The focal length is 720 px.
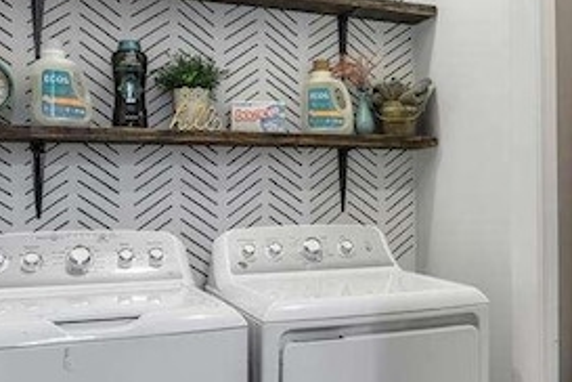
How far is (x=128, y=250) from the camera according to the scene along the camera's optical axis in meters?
2.34

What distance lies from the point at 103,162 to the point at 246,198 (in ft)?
1.65

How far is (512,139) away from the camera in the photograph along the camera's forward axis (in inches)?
76.5

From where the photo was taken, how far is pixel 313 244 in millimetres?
2466

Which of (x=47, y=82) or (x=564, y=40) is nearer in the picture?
(x=564, y=40)

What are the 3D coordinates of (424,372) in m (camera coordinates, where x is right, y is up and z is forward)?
(0.38, -0.50, 1.95)

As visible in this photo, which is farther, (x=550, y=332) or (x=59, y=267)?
(x=59, y=267)

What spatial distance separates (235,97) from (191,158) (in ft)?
0.90

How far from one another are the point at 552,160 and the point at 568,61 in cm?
29

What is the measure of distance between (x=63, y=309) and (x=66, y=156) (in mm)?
795

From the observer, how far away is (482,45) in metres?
2.39

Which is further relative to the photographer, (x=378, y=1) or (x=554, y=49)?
(x=378, y=1)

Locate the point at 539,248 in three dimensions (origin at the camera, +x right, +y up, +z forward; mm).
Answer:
(690, -158, 1872)

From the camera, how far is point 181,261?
93.4 inches

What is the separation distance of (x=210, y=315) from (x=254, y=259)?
0.59 m

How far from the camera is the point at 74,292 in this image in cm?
219

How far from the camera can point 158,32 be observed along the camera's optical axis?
103 inches

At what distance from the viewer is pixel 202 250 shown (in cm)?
266

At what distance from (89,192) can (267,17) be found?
886mm

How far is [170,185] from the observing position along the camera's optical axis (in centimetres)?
263

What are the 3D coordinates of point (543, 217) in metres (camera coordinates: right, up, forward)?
(0.70, -0.07, 1.87)
